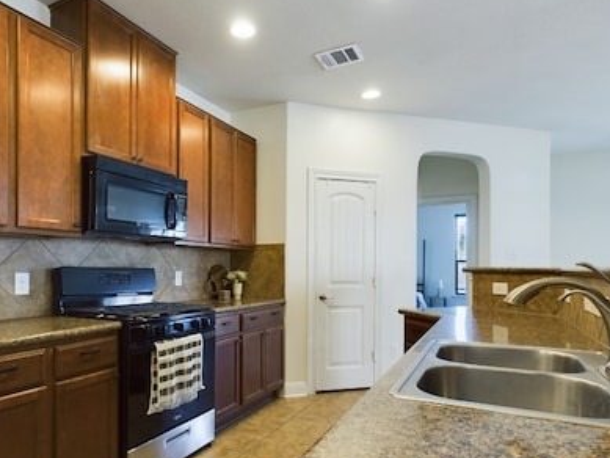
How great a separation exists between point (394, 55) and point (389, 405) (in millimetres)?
2765

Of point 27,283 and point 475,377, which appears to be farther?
point 27,283

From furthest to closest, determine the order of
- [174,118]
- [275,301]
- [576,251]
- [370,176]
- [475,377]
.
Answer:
[576,251] > [370,176] > [275,301] > [174,118] > [475,377]

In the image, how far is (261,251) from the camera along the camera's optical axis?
3.76 m

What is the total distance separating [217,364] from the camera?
2.73m

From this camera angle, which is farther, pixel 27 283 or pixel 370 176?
pixel 370 176

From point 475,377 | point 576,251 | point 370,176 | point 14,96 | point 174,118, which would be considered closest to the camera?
point 475,377

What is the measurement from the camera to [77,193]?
208 cm

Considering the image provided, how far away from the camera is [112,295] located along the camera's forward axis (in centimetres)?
250

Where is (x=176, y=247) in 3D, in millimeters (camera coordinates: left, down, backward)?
(1053, 154, -3249)

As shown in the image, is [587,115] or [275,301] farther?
[587,115]

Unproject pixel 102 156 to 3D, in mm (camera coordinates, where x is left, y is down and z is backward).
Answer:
(1109, -391, -2186)

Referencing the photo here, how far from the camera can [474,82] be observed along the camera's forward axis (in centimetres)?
361

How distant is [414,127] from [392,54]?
1381 mm

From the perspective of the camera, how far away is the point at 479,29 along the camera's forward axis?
282 centimetres

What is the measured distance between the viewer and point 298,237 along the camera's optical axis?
3.73m

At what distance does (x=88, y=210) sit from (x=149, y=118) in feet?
2.58

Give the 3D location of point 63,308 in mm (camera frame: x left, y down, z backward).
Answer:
(1377, 451, -2188)

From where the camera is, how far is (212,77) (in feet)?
10.9

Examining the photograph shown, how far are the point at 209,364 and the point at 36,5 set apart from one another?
91.3 inches

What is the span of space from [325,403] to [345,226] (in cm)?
160

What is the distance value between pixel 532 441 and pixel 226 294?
3.03 metres

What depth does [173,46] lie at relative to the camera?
2.82 meters
